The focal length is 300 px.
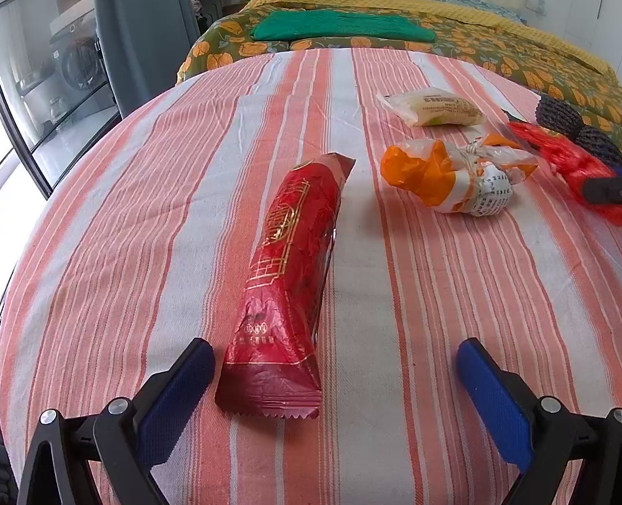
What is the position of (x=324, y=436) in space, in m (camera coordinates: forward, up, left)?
(0.090, -0.065, -0.003)

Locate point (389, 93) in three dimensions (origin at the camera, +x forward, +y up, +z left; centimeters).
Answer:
(25.8, 16.0, -7.5)

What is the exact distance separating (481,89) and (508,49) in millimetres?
529

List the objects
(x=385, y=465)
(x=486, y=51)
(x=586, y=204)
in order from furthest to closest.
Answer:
(x=486, y=51) > (x=586, y=204) > (x=385, y=465)

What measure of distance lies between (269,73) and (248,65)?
0.185 feet

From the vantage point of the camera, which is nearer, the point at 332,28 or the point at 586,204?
the point at 586,204

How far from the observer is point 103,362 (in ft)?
0.358

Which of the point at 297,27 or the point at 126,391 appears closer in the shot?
the point at 126,391

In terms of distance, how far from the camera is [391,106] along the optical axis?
188mm

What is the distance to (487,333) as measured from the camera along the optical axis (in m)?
0.109

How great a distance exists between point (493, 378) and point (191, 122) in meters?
0.281

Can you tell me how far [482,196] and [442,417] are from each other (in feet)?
0.352

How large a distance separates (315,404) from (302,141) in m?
0.173

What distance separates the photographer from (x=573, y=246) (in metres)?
0.134

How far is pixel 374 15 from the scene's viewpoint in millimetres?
558

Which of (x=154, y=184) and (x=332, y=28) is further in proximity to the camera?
(x=332, y=28)

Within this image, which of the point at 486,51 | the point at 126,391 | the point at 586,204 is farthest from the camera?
the point at 486,51

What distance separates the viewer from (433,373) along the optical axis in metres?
0.101

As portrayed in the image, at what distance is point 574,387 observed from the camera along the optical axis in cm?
8.4

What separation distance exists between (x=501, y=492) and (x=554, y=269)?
121mm

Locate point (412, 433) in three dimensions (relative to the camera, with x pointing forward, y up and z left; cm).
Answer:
(8.8, -6.5, -3.5)

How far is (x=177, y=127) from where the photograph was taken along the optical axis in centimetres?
23.4

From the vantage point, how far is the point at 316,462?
8.4 cm
